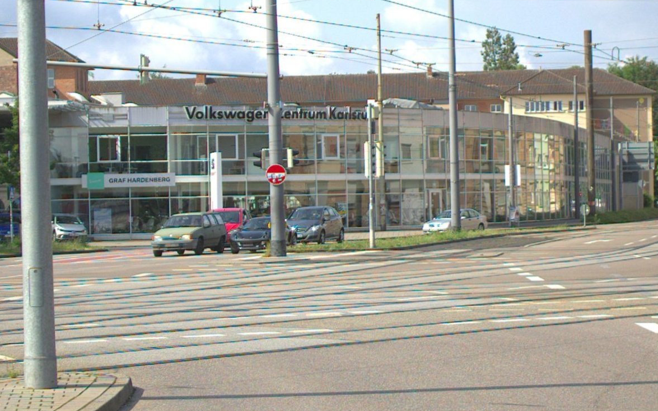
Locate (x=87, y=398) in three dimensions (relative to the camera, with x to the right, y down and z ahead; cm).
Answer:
(-184, 146, 1461)

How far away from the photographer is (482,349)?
67.2 ft

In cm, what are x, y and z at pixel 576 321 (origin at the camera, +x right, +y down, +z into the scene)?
(315, 147, 2439)

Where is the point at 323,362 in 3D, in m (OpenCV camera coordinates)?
(-0.05, 1.56, 19.18)

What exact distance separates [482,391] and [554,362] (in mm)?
2749

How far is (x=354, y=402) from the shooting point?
50.9 feet

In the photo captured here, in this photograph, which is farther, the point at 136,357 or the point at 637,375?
the point at 136,357

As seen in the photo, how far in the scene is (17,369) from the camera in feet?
60.8

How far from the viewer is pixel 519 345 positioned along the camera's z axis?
2109cm

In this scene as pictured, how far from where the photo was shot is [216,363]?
18.9 m

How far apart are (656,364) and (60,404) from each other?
713cm

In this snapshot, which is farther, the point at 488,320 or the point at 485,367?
the point at 488,320

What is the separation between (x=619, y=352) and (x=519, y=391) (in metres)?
4.18

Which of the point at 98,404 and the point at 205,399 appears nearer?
the point at 98,404

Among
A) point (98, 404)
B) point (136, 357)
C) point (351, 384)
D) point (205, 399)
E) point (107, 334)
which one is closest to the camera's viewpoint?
point (98, 404)

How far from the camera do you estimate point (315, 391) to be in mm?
16416

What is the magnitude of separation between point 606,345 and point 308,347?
327 cm

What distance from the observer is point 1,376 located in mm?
17811

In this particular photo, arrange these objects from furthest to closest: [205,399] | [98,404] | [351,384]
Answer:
1. [351,384]
2. [205,399]
3. [98,404]

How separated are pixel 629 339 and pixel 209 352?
4864 mm

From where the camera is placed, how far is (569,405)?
15438 millimetres

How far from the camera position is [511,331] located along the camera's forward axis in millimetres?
22757

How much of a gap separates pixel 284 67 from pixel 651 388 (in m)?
40.6
